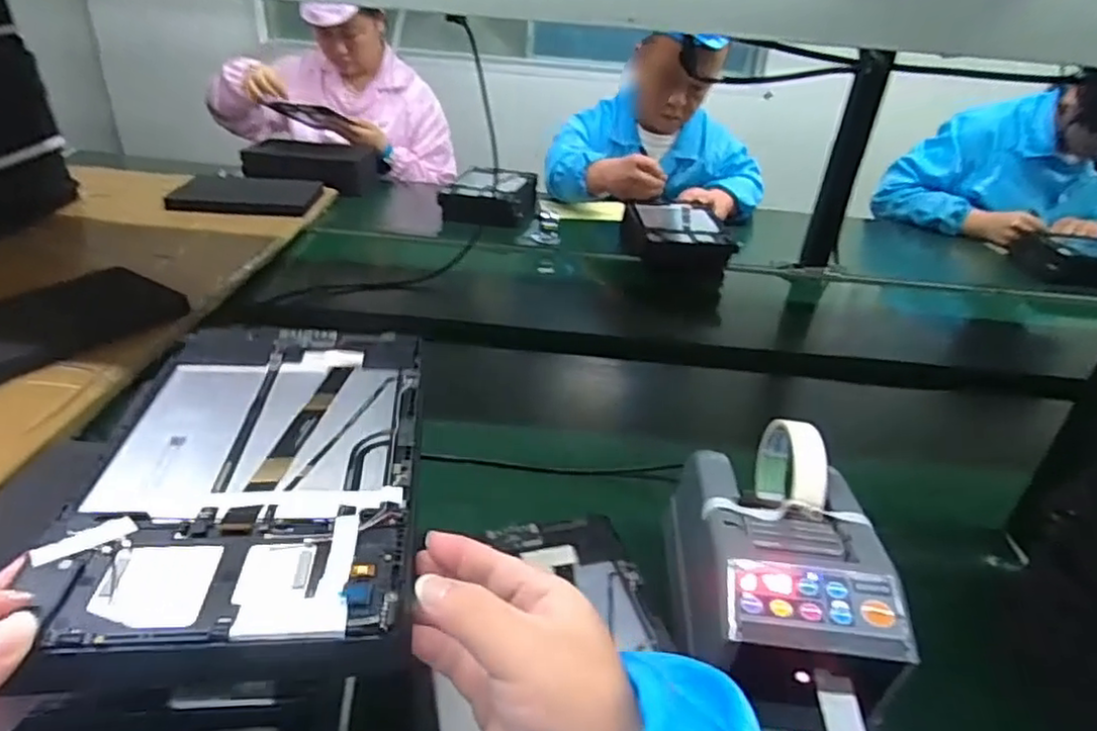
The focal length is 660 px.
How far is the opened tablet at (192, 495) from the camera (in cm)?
33.5
